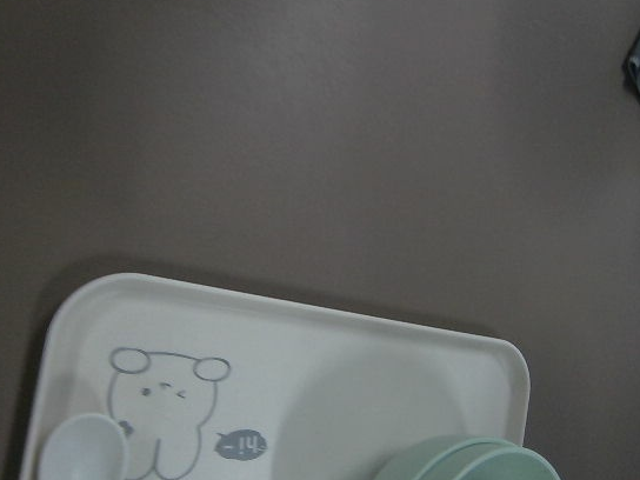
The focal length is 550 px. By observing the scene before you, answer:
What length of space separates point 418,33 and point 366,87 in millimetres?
57

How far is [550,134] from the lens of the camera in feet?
1.354

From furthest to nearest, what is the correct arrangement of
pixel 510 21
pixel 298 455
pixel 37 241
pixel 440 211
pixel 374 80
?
pixel 510 21 > pixel 440 211 > pixel 374 80 > pixel 298 455 > pixel 37 241

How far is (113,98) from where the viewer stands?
0.865ft

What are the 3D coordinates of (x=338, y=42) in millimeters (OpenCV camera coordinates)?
(11, -116, 324)

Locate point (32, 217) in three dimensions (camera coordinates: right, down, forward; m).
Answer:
(-0.128, -0.010, 0.246)

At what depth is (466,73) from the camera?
1.223ft

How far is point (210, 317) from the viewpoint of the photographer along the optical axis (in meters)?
0.282

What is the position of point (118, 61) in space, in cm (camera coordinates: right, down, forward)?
(-9.7, -8.5, 26.5)

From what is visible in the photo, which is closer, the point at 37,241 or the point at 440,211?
the point at 37,241

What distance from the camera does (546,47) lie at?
1.354ft

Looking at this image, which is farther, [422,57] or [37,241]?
[422,57]

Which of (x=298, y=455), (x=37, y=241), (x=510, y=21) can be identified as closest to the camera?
(x=37, y=241)

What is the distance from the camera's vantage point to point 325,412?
314 mm

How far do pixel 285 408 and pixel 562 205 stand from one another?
0.871 feet

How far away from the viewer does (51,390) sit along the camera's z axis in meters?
0.242

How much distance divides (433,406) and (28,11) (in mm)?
312

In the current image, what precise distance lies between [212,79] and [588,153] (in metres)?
0.308

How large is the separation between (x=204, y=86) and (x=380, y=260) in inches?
5.64

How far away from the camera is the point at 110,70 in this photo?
26.3 centimetres

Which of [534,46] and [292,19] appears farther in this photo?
[534,46]

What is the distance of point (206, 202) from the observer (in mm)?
284

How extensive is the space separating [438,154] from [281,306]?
0.488ft
